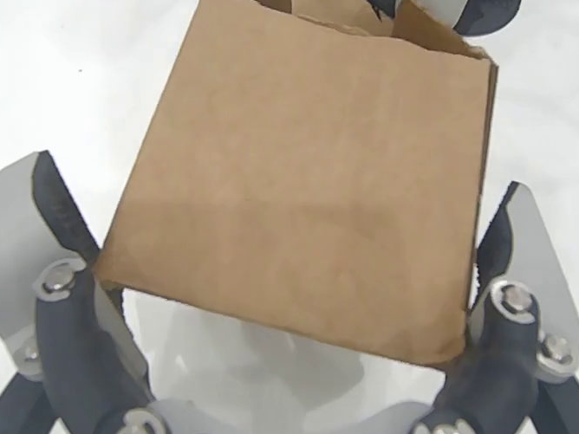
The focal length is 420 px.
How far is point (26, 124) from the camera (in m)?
0.184
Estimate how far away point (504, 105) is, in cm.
19.9
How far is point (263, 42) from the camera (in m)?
0.109
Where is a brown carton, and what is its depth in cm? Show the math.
Pixel: (306, 179)
Endpoints: (160, 98), (480, 186)
Span in pixels = sqrt((480 - 160)^2 + (186 - 98)^2) = 332 px
Real span: about 8.2 cm
Distance from the camera = focal length * real span / span in pixels = 420 * 8.2 / 332 = 10.4 cm
